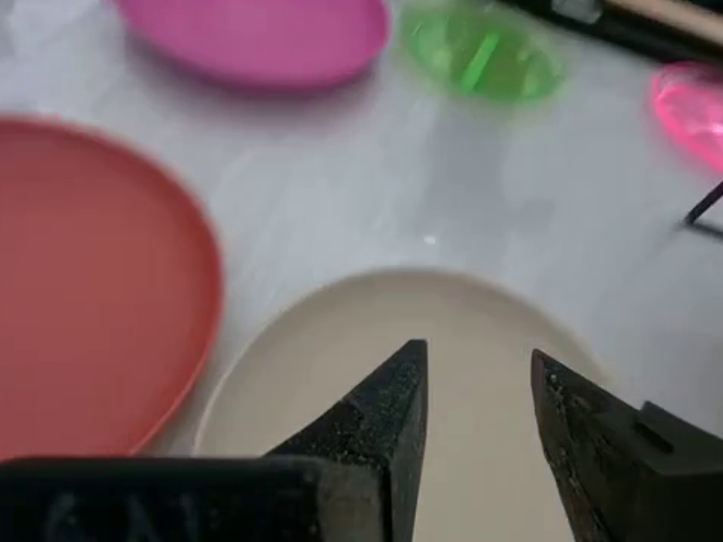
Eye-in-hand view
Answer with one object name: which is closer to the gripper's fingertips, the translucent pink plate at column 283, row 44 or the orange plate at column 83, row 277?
orange plate
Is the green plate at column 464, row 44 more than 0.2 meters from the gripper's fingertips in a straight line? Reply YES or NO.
YES
